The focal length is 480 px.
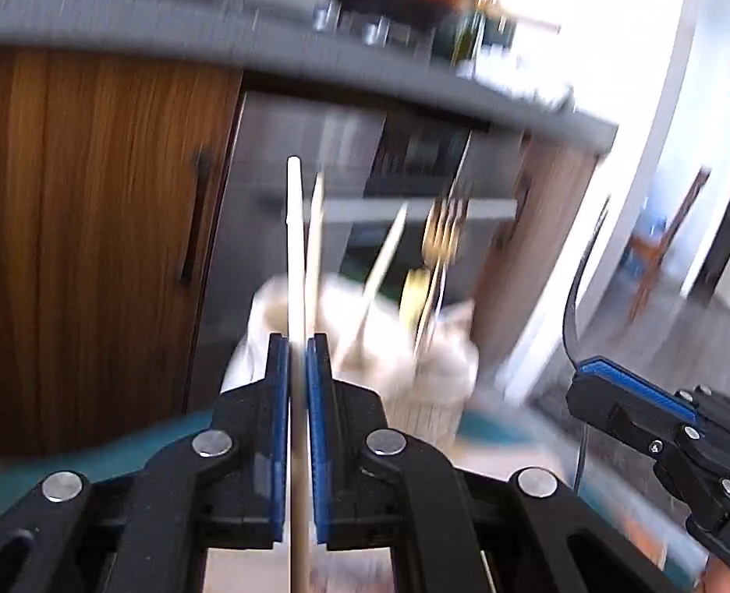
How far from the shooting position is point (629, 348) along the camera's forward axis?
6.659 feet

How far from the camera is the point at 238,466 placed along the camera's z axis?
79 mm

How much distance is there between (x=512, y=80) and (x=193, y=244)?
2.551 ft

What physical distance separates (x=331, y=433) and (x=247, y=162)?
1.410ft

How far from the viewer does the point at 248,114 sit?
1.426ft

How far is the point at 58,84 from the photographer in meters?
0.297

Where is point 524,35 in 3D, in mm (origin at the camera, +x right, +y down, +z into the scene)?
(485, -721, 1180)

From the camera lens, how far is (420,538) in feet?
0.204

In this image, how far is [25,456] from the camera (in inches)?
18.44

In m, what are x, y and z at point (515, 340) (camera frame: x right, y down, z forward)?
(0.448, 0.136, 1.376)

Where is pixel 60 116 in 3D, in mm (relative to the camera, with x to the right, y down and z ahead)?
(-245, -142, 313)

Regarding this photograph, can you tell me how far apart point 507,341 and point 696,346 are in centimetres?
189.3

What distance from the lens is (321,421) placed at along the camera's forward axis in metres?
0.088

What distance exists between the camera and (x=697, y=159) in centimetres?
283.8

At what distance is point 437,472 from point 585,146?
1094 millimetres

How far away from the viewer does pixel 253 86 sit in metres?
0.425

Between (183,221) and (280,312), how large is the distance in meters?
0.271

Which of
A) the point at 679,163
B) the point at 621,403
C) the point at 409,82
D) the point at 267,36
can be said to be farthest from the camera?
the point at 679,163

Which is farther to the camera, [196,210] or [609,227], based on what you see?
[609,227]

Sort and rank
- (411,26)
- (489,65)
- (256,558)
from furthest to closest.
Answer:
(489,65) → (411,26) → (256,558)

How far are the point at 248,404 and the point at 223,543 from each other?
0.031 m

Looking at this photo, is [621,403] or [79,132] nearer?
[621,403]

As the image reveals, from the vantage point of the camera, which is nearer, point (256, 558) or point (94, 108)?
point (256, 558)
